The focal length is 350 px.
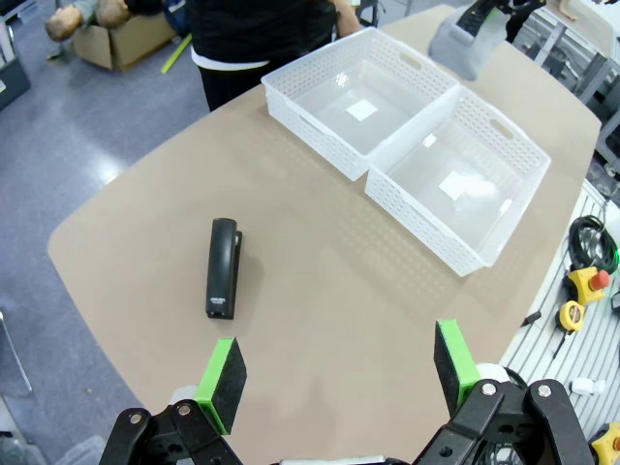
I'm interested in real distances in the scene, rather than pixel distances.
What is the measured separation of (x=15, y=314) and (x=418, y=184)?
5.696 ft

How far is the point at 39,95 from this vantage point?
177.8 cm

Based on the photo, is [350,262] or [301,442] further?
[350,262]

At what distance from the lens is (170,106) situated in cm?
175.5

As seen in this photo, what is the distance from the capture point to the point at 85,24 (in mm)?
1535

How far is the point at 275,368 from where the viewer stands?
40.1 cm

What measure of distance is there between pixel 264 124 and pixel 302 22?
29.4cm

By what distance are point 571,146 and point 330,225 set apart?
637 millimetres

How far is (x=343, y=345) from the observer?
0.421m

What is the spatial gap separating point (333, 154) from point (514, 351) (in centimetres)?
49.8

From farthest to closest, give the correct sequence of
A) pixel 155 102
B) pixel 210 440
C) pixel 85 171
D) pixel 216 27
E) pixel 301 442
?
pixel 155 102
pixel 85 171
pixel 216 27
pixel 301 442
pixel 210 440

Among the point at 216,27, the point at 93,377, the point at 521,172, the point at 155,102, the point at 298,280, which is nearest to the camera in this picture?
the point at 298,280

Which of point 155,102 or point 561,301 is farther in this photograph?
point 155,102

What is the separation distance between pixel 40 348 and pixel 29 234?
0.585 metres

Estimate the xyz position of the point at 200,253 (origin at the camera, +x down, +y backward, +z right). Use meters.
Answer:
(0.020, -0.453, -0.148)

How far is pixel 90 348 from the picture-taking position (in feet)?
3.916

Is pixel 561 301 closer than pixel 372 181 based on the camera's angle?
No

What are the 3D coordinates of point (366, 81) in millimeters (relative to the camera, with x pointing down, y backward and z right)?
(-302, -632, 108)

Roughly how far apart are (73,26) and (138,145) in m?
0.958

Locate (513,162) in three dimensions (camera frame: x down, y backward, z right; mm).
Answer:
(-139, -565, 374)

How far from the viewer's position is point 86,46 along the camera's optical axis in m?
1.732

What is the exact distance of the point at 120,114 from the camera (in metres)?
1.712

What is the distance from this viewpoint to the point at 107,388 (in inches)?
44.59
